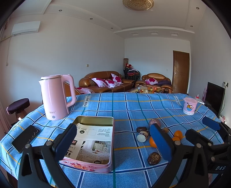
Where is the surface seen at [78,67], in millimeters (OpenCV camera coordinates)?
(-1067, -954, 2439)

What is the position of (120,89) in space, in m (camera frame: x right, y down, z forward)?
(0.217, -0.297, 2.708)

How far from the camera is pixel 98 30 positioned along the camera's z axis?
2.652 metres

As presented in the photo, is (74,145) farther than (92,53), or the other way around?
(92,53)

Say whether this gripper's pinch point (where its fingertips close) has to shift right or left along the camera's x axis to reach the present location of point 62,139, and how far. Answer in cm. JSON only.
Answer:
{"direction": "left", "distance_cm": 5.1}

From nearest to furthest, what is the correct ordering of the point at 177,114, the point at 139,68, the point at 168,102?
the point at 177,114, the point at 168,102, the point at 139,68

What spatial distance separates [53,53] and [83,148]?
8.044ft

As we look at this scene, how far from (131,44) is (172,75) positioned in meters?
2.637

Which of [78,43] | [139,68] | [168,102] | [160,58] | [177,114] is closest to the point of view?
[177,114]

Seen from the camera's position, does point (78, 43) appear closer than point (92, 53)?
Yes

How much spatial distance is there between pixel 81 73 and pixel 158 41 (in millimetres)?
3847

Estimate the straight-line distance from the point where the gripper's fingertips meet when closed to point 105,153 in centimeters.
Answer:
15.2

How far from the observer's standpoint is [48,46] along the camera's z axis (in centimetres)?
148.8

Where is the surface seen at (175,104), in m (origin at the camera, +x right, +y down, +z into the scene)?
(0.419, 0.038, 0.481)

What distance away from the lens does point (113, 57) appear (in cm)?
368.1

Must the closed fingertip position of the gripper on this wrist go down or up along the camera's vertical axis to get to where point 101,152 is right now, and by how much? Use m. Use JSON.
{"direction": "down", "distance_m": 0.121}

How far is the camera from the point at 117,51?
384.8 cm

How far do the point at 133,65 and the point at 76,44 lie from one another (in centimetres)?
306.9

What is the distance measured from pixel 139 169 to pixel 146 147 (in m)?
0.085

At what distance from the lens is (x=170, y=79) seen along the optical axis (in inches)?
136.26

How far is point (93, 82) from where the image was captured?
2.481 meters

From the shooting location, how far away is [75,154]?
20.3 centimetres

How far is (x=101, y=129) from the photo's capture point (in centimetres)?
32.1

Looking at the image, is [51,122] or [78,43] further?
[78,43]

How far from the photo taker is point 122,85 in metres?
2.939

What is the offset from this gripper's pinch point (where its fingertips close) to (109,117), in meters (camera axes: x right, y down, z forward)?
(-0.012, 0.034, 0.196)

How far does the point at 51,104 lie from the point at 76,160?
0.311m
